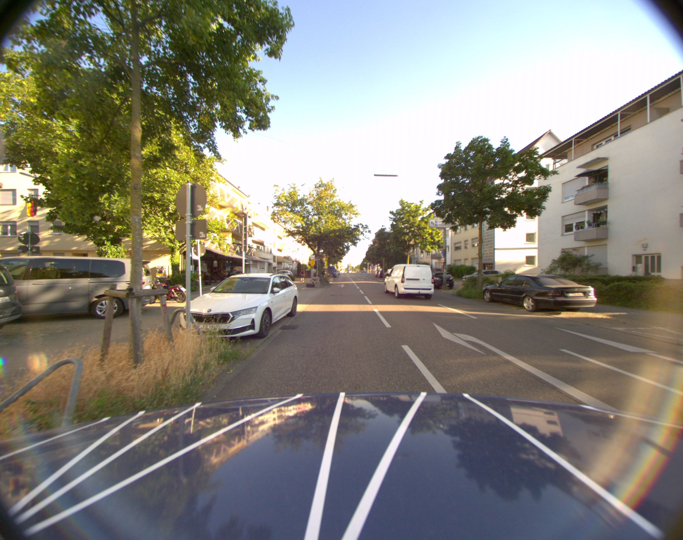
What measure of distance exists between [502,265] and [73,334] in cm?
3458

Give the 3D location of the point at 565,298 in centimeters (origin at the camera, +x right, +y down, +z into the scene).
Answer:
(754, 88, 812)

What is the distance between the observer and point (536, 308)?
343 inches

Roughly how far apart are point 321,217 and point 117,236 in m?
22.2

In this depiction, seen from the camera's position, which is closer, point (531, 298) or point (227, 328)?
point (227, 328)

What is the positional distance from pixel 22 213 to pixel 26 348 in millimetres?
26549

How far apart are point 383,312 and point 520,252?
28.0 metres

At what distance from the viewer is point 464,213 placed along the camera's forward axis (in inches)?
471

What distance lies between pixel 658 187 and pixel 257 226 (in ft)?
133

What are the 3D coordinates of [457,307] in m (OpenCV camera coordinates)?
(4.89, 1.50, 10.26)

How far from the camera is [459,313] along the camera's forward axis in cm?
886

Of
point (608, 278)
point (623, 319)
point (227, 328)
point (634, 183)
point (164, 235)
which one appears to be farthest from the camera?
point (164, 235)

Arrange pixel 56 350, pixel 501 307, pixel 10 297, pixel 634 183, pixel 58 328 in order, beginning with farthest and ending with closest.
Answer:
pixel 634 183
pixel 501 307
pixel 58 328
pixel 10 297
pixel 56 350

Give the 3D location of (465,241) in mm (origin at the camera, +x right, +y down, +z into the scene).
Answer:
(18566, -4746, 36320)

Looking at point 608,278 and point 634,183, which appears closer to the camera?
point 608,278

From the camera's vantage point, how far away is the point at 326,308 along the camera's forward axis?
10.3 m

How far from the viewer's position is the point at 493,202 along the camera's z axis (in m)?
11.4

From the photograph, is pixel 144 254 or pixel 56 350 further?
pixel 144 254

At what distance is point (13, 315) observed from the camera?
5.32 m

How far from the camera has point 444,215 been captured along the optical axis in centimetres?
1403

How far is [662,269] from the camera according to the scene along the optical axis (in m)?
14.1

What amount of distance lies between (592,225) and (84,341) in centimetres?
2895

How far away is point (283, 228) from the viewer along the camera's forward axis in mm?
55251
